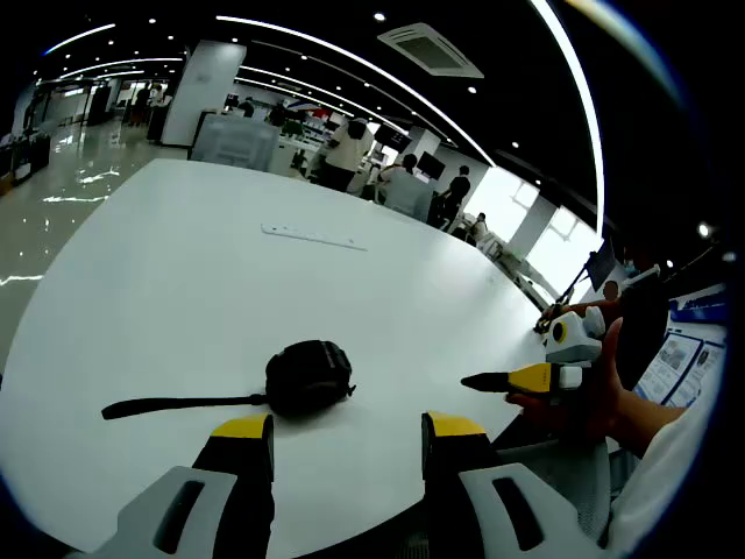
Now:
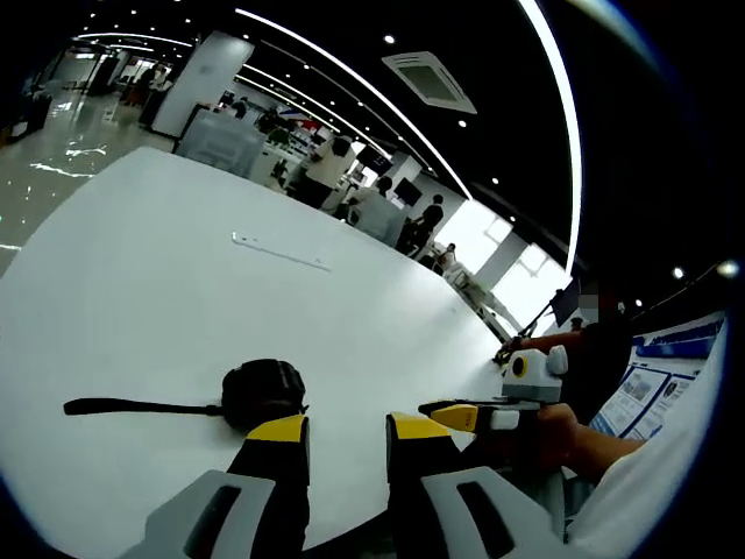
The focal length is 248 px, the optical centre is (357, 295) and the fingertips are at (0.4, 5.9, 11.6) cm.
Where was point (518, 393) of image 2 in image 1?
[561, 358]
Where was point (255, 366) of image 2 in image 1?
[298, 349]
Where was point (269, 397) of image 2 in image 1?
[315, 380]
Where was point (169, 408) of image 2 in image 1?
[211, 401]
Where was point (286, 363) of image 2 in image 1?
[331, 343]
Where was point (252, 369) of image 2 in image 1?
[295, 353]
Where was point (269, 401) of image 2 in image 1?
[315, 383]
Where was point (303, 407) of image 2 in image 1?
[349, 387]
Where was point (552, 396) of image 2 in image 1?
[594, 354]
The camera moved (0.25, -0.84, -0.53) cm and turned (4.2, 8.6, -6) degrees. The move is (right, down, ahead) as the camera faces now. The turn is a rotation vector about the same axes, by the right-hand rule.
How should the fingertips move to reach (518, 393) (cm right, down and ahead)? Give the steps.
In image 1: (561, 358)
Lens distortion: too large to triangulate
Depth ≈ 24.1 cm
Right of the camera ≈ 19.9 cm
Down from the camera ≈ 12.0 cm
From the fingertips = (right, down, depth) − fingertips = (19.9, 12.0, 24.1) − (0.4, 5.9, 11.6) = (19.5, 6.1, 12.5) cm
If I closed now, would that point be between the fingertips? no
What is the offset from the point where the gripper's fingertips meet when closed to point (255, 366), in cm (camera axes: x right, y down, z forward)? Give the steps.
In image 1: (298, 349)
Lens distortion: small
With the camera's turn undone = (298, 349) rotated by (-4.2, -8.6, 6) degrees = (249, 363)
Disparity in x = 249 − 255 = -6 px, too small to triangulate
Depth ≈ 22.3 cm
Right of the camera ≈ -10.0 cm
Down from the camera ≈ 6.9 cm
From the fingertips = (right, down, depth) − fingertips = (-10.0, 6.9, 22.3) − (0.4, 5.9, 11.6) = (-10.4, 1.0, 10.7) cm
If I closed now, would that point be between the fingertips? no
